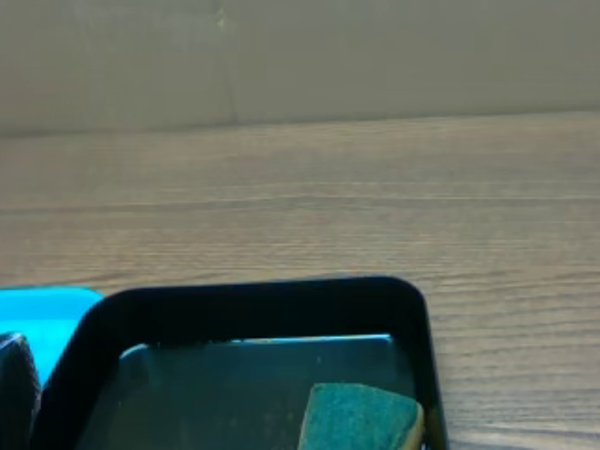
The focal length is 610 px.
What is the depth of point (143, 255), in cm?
45.0
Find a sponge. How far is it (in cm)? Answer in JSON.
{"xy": [353, 434], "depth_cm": 26.0}
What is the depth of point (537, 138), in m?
0.557
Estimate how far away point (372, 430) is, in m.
0.260
